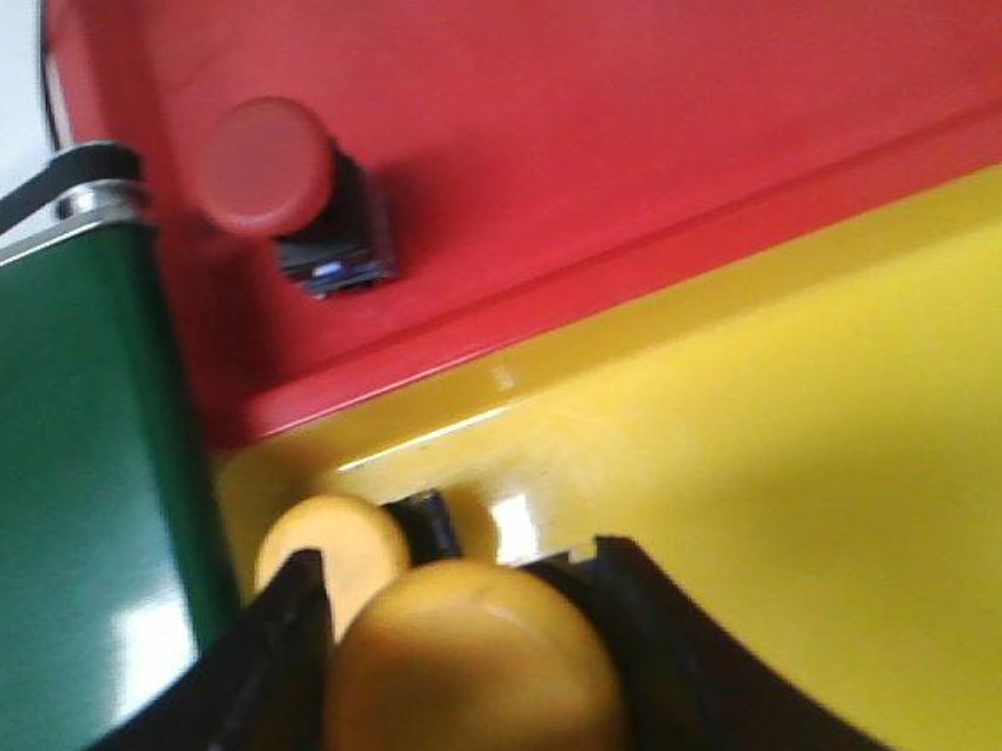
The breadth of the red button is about 36 mm.
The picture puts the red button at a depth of 232 mm.
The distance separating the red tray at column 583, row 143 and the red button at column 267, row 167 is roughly 115 mm.
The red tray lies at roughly 293 mm from the camera.
